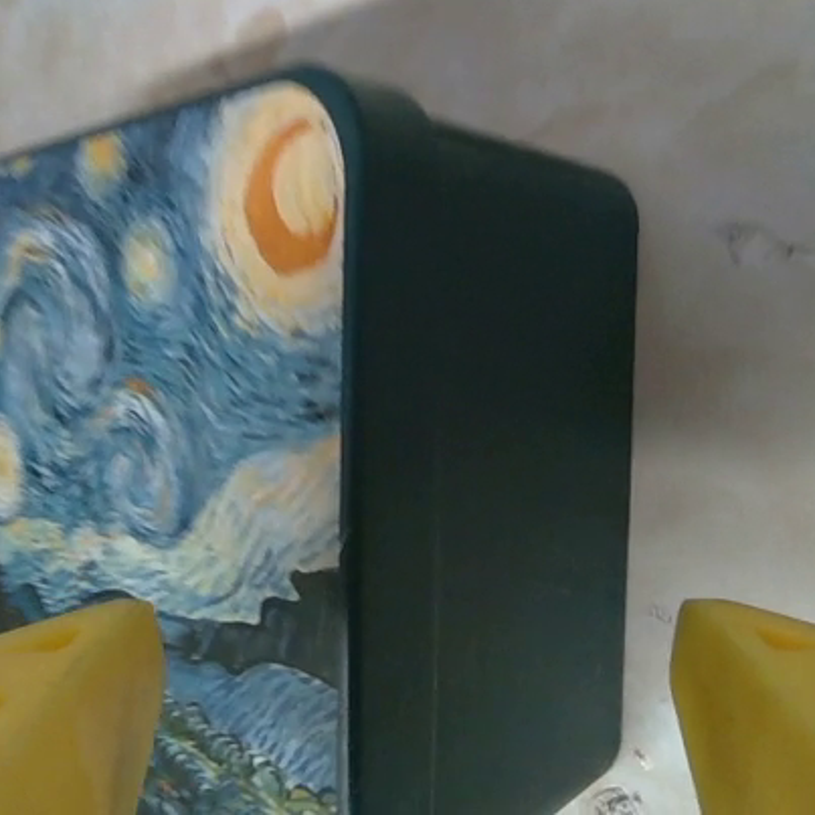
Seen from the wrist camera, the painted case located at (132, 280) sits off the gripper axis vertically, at 2.4 centimetres up.
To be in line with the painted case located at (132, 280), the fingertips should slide 4.7 centimetres to the left.
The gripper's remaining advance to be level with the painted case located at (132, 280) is 5.5 centimetres.
